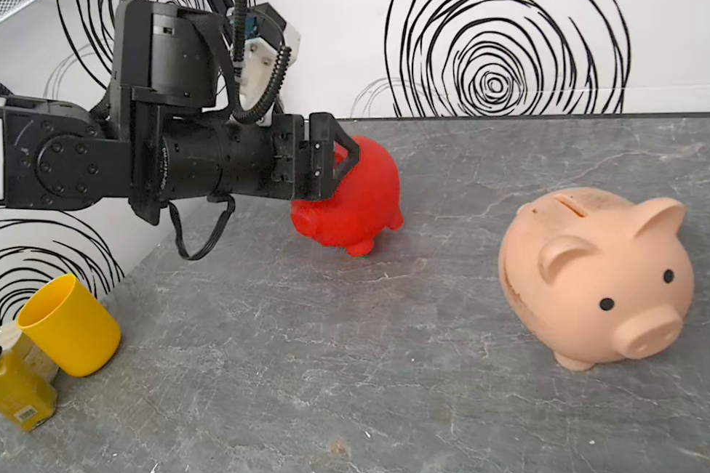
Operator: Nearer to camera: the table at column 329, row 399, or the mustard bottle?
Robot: The table.
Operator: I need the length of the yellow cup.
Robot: 4.5 inches.
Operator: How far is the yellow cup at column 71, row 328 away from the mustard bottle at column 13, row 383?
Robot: 3.1 inches.
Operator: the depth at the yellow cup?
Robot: 22.2 inches.
